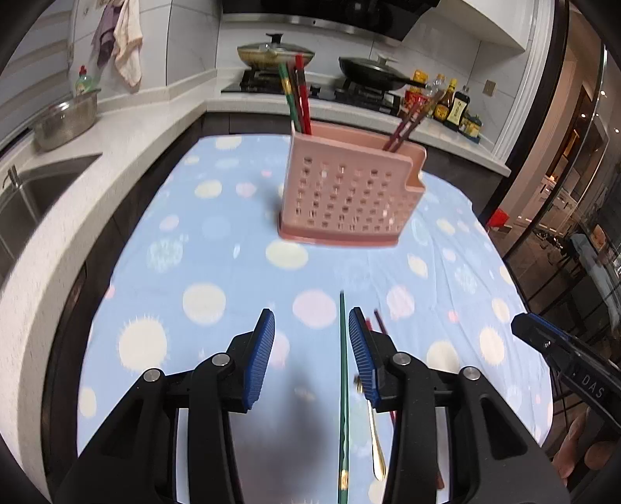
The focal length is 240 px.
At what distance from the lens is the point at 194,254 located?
276 millimetres

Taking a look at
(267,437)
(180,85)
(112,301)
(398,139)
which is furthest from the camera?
(180,85)

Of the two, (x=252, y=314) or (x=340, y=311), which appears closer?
(x=252, y=314)

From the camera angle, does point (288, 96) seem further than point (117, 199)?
No

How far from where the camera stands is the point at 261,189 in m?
0.38

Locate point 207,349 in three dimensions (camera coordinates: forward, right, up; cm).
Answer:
(20.5, -10.0, -9.6)

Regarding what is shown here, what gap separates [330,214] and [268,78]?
83.4 centimetres

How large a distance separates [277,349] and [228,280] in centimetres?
9.7

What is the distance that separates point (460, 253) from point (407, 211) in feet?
0.54

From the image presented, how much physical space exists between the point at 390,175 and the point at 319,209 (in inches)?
3.77

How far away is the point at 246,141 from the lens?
482 mm

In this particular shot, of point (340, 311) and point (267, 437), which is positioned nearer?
point (267, 437)

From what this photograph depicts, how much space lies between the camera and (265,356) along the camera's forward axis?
0.10 meters

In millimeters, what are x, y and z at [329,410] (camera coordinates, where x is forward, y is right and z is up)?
(187, 17, -147)

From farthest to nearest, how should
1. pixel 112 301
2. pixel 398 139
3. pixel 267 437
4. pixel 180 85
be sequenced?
1. pixel 180 85
2. pixel 398 139
3. pixel 112 301
4. pixel 267 437

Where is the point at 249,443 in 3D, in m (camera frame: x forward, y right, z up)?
(0.154, -0.053, -0.166)

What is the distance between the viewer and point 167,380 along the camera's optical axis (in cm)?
6.6

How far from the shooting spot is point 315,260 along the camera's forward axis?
0.31 metres

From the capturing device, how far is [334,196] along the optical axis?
280 mm

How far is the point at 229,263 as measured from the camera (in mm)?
278

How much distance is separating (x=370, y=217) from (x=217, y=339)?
0.767 feet

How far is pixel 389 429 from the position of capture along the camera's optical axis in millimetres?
178

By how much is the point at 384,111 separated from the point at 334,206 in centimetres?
73.3
